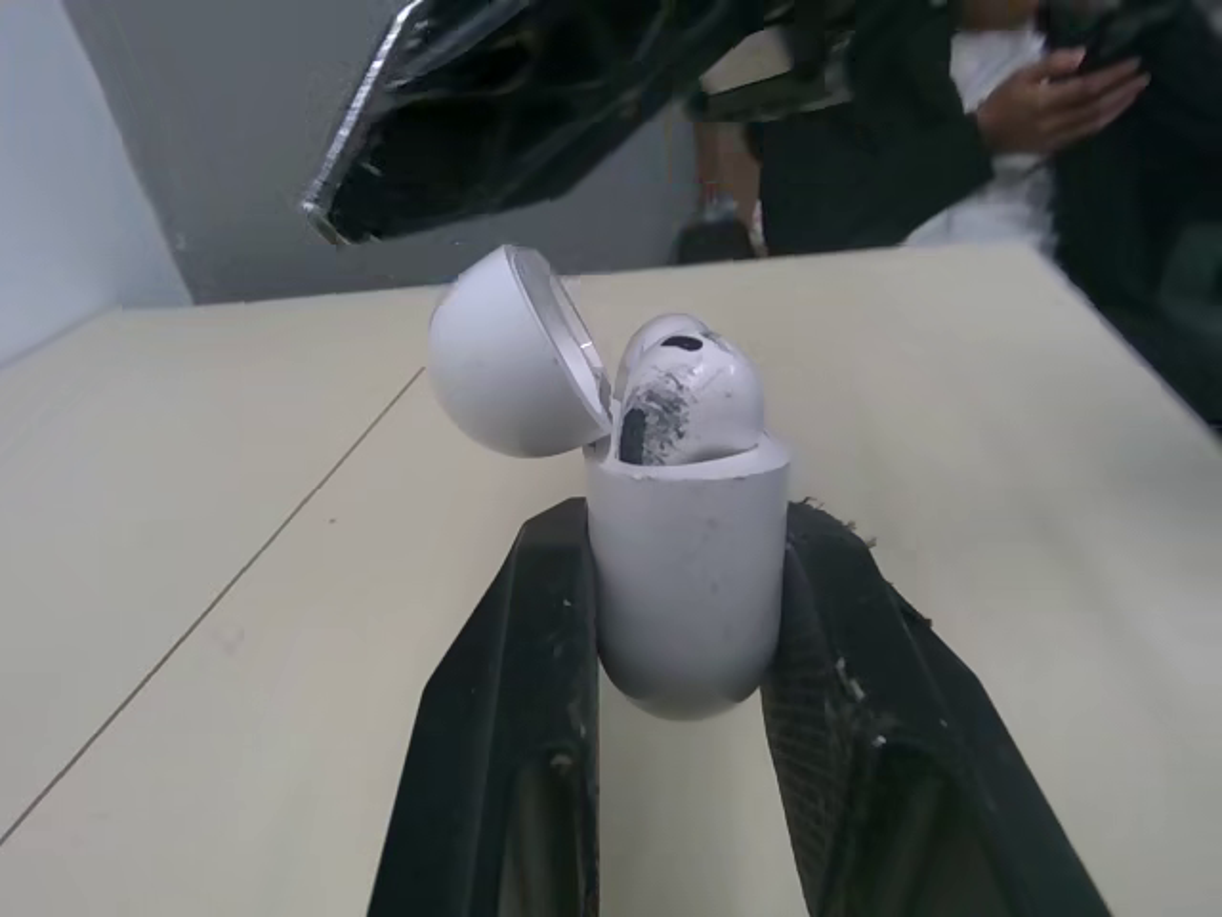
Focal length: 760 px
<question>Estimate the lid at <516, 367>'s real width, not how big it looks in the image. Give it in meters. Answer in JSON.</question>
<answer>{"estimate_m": 0.016}</answer>
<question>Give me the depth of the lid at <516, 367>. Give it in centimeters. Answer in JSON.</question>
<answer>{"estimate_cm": 7.1}</answer>
